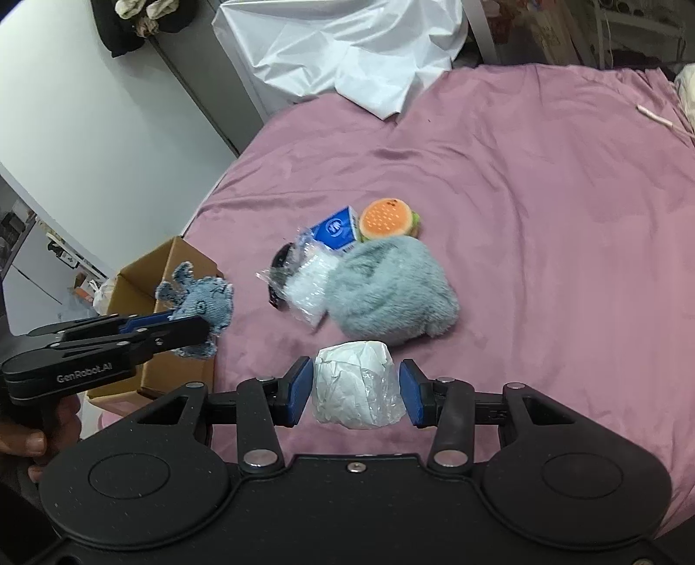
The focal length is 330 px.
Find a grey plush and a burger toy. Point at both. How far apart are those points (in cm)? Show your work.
Grey plush: at (389, 293), depth: about 21.7 cm
Burger toy: at (387, 216), depth: about 30.9 cm
Offset in the image plane: about 7.2 cm
Depth offset = 30.9 - 21.7 = 9.2 cm
Distance = sqrt(offset in the image plane^2 + depth offset^2) = sqrt(7.2^2 + 9.2^2) = 11.7 cm
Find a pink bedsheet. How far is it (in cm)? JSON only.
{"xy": [554, 203], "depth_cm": 26.6}
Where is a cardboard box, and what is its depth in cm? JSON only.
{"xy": [165, 371], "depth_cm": 28.3}
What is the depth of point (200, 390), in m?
0.085
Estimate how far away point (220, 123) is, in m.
1.515
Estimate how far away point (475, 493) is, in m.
0.046
